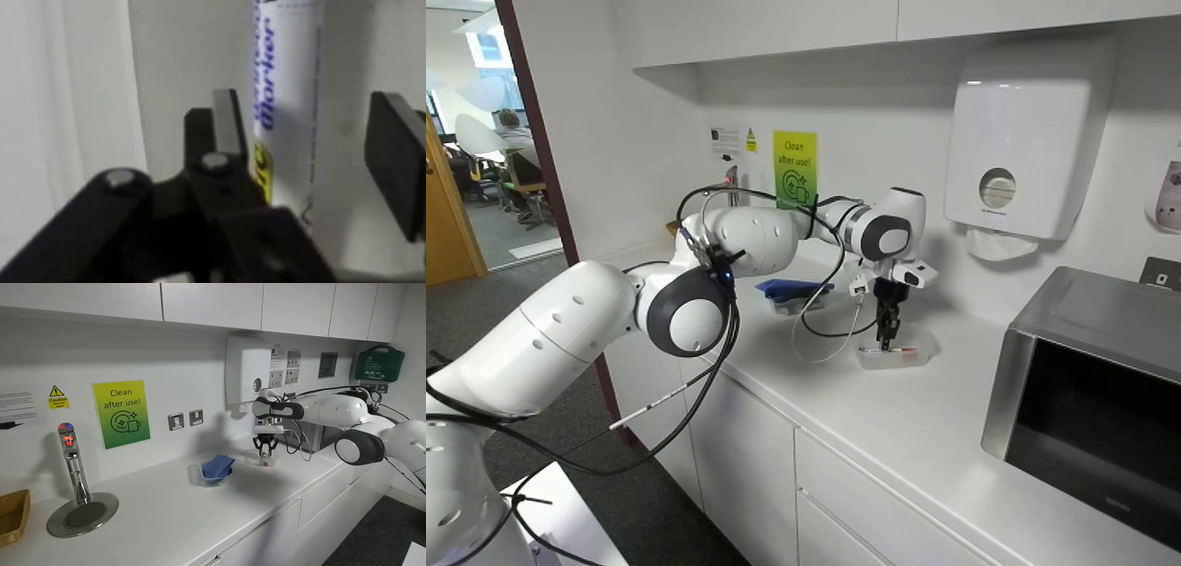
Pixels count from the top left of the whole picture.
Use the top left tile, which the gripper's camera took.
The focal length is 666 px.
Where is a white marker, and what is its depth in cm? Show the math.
Location: (290, 29)
Edge pixels: (253, 66), (319, 68)
Size in pixels = √((319 − 253)² + (68 − 66)²) = 66 px
True size ≈ 1.8 cm
Distance = focal length × true size ÷ size in pixels = 666 × 1.8 ÷ 66 = 18.2 cm
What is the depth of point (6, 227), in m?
0.23
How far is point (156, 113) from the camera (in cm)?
21.3
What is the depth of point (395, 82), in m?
0.21
